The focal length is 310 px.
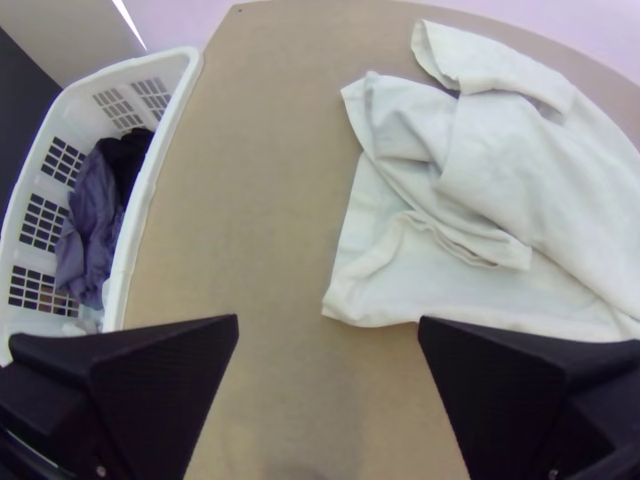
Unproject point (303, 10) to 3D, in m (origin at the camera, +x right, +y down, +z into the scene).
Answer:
(-0.027, -0.349, 0.370)

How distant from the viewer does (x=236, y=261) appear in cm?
27.3

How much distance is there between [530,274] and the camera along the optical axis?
229mm

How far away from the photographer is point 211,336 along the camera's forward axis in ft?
0.284

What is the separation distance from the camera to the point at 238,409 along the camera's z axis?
0.775ft

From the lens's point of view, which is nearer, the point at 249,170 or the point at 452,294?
the point at 452,294

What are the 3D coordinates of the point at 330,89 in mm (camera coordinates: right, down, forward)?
(11, -169, 315)

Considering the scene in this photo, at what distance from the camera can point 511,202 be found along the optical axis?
8.16 inches

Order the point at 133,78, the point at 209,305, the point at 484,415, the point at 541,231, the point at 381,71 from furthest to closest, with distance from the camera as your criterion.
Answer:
the point at 133,78 > the point at 381,71 > the point at 209,305 > the point at 541,231 > the point at 484,415

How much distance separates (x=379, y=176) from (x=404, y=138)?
0.173ft

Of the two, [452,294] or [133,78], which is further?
[133,78]

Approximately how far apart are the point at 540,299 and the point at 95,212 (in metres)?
0.781

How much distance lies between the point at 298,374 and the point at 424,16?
0.487 meters

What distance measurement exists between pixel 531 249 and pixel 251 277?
24.6 cm

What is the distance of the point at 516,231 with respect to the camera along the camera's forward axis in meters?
0.213

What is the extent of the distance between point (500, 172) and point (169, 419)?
0.815 feet

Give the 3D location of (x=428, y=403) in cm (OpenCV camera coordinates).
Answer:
(9.1, 13.7, 22.1)

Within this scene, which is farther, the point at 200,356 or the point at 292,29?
the point at 292,29

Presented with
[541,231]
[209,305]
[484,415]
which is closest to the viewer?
[484,415]

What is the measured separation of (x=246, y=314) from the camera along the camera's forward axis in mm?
259

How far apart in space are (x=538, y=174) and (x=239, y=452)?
35.4cm

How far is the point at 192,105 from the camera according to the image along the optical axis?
0.336 meters

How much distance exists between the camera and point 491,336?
67 millimetres
